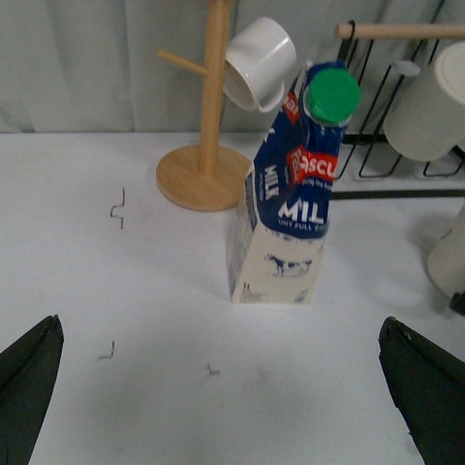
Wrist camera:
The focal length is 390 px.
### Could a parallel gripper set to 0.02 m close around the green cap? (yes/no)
no

